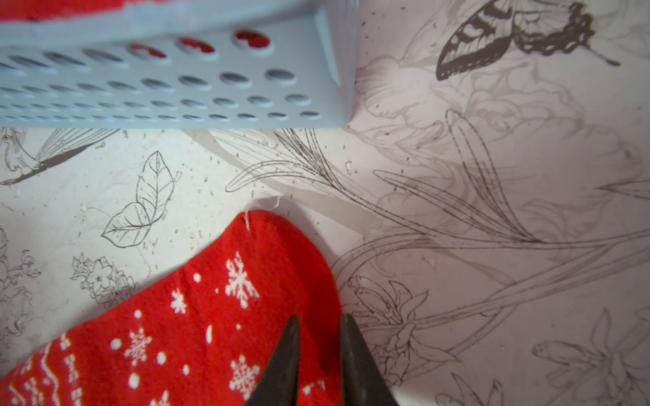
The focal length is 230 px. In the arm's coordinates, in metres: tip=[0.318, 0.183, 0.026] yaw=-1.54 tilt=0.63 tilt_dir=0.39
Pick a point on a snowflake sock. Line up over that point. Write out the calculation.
Snowflake sock: pixel (181, 345)
Going straight down, the gripper lands at: (324, 323)
Error right in the image: about -0.075 m
Error up in the image: about -0.017 m
Image right, in the arm's axes = (cos(yaw), sin(yaw)) = (cos(-1.54), sin(-1.54)) = (0.031, -1.000)
Image up, in the arm's axes = (-sin(yaw), cos(yaw)) = (1.000, 0.031)
Move = error right * image right + error up * image up = -0.075 * (0.031, -1.000) + (-0.017) * (1.000, 0.031) = (-0.019, 0.074) m
Target = tip + move = (0.318, 0.183) + (-0.019, 0.074) = (0.299, 0.257) m
Distance to move = sqrt((-0.019)^2 + 0.074^2) = 0.076 m
Lined up already (within 0.02 m)? 0.076 >= 0.02, so no
